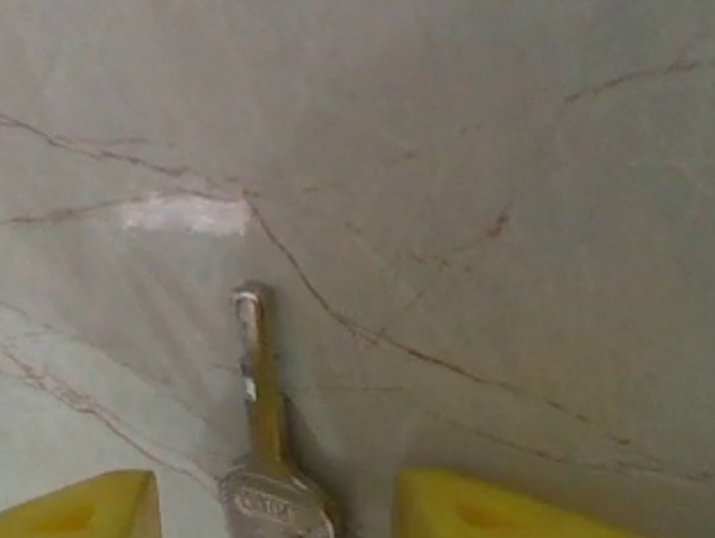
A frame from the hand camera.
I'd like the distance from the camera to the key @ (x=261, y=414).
Around 9.5 centimetres.
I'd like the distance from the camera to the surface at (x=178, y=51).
Around 8.1 centimetres.
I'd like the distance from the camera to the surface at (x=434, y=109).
Around 7.6 centimetres.
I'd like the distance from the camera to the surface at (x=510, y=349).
Around 8.4 centimetres.
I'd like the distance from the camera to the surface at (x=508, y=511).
Around 8.3 centimetres.
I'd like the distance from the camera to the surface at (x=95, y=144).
Around 8.9 centimetres.
